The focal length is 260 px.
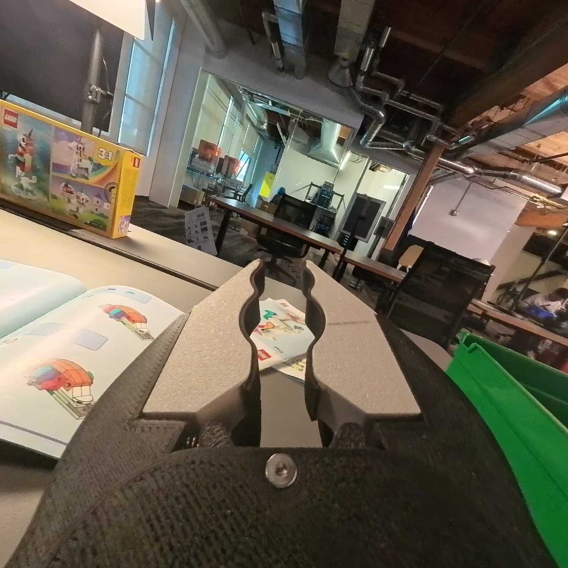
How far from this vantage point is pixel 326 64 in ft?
13.91

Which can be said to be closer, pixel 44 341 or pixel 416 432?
pixel 416 432

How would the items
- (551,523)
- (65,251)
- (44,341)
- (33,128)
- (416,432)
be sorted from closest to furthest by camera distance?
(416,432) < (551,523) < (44,341) < (65,251) < (33,128)

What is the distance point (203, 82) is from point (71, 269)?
227.30 inches

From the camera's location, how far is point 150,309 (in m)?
0.26

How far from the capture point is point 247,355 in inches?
3.10

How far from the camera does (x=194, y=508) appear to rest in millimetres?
45

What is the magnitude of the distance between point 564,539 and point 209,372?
0.18m

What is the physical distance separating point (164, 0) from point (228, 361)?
5.81 meters

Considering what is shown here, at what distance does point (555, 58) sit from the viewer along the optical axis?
7.877 ft

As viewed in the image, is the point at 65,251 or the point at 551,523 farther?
the point at 65,251

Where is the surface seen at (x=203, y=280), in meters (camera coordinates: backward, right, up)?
(-0.417, -0.127, 0.004)

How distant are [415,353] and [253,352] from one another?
0.160 ft

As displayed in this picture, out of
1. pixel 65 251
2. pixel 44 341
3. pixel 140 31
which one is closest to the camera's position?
pixel 44 341

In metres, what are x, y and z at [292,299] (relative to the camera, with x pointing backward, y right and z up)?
(-0.489, 0.015, -0.030)

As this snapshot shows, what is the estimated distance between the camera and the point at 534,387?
249 mm

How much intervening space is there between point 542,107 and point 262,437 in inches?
166.01

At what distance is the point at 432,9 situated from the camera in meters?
3.04

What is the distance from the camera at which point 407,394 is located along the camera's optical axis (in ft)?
0.22

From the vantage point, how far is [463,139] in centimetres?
387.1

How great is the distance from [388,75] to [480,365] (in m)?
5.13

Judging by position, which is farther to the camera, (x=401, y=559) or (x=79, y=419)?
(x=79, y=419)

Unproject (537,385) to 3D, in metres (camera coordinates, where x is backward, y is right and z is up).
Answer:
(-0.248, 0.237, -0.096)
